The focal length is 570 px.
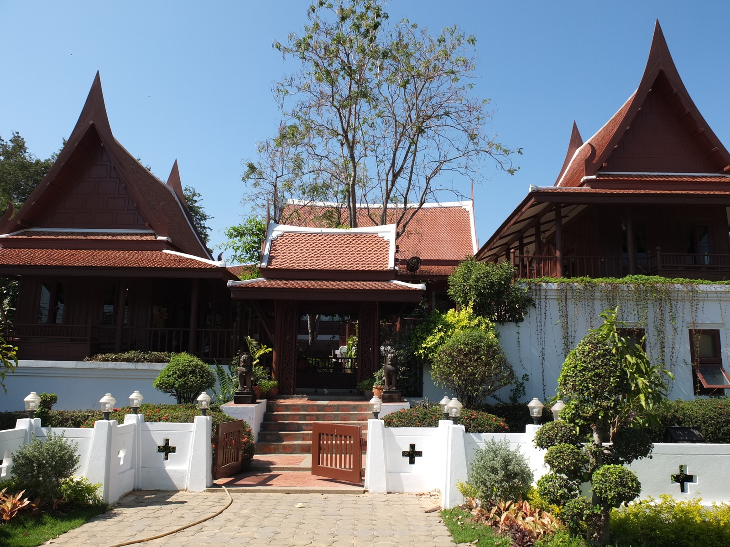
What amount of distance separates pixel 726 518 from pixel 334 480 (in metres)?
5.37

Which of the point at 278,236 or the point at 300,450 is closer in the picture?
the point at 300,450

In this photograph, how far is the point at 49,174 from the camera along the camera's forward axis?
15695 millimetres

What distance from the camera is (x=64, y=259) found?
1430 cm

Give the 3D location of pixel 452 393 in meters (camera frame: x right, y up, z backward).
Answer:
(1.93, -2.65, -12.63)

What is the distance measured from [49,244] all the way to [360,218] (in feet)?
38.2

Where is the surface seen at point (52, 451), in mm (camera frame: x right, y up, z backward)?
(-3936, -2245, -7191)

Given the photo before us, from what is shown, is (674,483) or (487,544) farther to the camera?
(674,483)

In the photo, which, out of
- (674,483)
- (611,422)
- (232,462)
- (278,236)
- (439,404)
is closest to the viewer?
(611,422)

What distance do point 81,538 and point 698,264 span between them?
14.7 metres

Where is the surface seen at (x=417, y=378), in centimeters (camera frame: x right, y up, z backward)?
(119, -238, -1294)

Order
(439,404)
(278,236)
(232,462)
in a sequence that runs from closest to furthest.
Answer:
(232,462) < (439,404) < (278,236)

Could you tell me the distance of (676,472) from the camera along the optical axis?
745cm

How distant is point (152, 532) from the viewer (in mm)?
6613

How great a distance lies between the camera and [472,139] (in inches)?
767

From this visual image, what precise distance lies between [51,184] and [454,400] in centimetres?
1325

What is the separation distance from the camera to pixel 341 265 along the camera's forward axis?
45.3ft

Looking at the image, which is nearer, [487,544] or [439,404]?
[487,544]

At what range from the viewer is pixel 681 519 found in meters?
6.23

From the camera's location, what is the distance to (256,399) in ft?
38.1

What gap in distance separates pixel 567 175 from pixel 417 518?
14993mm

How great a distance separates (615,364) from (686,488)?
2855 mm

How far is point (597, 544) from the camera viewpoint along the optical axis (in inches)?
230
